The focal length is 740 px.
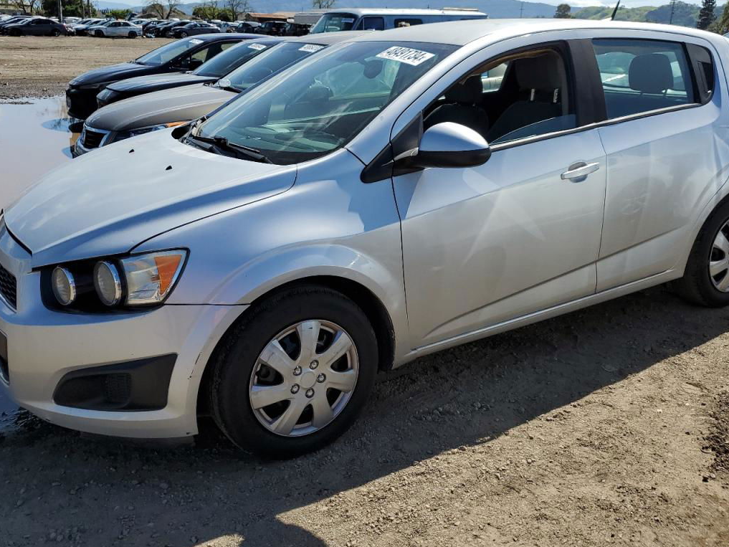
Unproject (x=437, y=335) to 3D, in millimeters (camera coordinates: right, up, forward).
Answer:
(334, -281, 3399)

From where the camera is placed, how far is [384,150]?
10.3 feet

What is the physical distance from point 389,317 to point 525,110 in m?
1.33

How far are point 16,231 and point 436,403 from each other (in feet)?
6.68

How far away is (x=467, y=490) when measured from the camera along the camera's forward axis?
2.95 meters

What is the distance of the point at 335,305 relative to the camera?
298 cm

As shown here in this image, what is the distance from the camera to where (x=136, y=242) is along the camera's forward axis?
9.05ft

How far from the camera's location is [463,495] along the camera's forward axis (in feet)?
9.56

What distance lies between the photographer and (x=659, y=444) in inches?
128

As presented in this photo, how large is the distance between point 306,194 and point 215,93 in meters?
5.29

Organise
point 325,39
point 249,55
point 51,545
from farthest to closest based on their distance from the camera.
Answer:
point 249,55 → point 325,39 → point 51,545

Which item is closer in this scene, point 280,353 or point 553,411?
point 280,353

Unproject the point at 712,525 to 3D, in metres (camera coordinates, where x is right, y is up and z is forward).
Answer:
(1.28, -0.93, 2.74)

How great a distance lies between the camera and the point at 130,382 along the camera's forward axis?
2.78 meters

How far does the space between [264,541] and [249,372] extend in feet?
2.00

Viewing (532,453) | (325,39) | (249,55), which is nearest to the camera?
(532,453)

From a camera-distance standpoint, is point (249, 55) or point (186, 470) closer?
point (186, 470)

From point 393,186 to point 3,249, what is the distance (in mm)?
1648

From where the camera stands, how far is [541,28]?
12.1ft

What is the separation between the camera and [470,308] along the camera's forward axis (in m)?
3.44

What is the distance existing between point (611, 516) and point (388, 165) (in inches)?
64.1

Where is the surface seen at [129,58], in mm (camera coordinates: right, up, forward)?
(-9068, 8299, 28600)

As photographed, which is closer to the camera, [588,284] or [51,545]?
[51,545]
